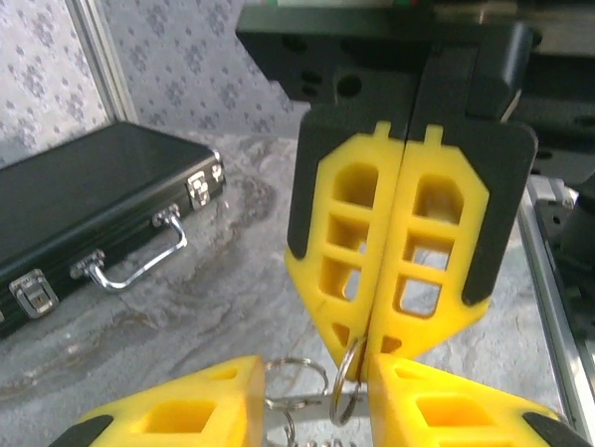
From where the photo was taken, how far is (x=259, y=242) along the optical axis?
43.3 centimetres

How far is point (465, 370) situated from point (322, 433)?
119 mm

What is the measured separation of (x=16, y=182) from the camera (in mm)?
437

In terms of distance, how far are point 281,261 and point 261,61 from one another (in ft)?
1.000

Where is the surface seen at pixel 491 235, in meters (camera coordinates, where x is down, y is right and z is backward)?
(0.003, 0.042, -0.083)

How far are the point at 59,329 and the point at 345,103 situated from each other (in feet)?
1.188

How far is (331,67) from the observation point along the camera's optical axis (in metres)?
0.105

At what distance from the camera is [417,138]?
0.086 meters

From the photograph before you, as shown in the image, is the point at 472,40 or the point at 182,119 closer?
the point at 472,40

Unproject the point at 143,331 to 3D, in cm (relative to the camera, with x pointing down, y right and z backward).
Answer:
(9.4, -13.5, -34.3)

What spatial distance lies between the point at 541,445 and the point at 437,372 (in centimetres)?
2.4

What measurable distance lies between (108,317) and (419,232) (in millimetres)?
346

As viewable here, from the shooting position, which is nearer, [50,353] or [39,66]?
[50,353]

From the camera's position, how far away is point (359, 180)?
0.099m

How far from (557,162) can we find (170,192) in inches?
15.20

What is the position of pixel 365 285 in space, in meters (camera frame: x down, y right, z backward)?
(0.015, 0.017, -0.095)

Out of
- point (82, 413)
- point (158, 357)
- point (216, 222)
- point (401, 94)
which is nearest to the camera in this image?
point (401, 94)

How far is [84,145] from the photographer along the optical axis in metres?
0.508

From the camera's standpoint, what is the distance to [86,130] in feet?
2.479

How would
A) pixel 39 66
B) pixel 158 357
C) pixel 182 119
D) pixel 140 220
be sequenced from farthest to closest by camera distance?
pixel 182 119
pixel 39 66
pixel 140 220
pixel 158 357

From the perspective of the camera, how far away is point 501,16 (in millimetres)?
88

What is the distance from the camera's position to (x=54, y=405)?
0.292m

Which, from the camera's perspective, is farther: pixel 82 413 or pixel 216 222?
pixel 216 222
